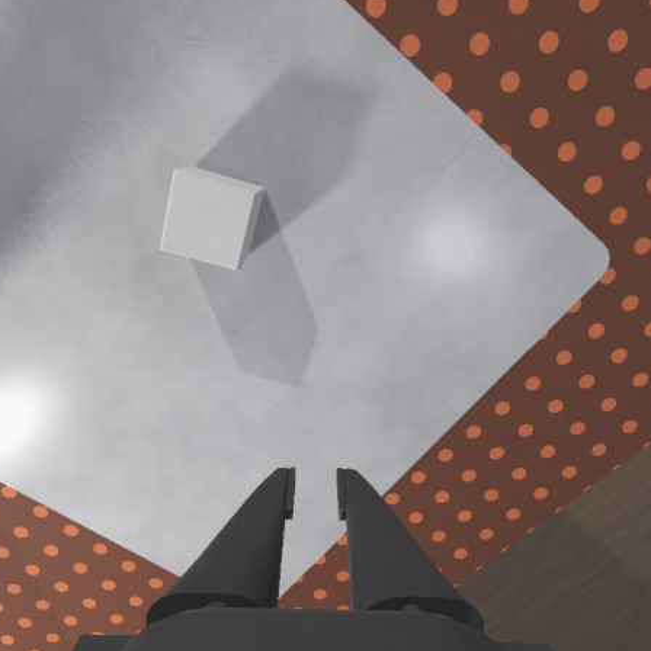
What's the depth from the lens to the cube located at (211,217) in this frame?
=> 0.209 meters
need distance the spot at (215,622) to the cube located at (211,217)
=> 0.174 meters
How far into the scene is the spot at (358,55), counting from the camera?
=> 0.223 meters
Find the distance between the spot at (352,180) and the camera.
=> 0.245 meters
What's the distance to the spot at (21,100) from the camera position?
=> 0.222 meters
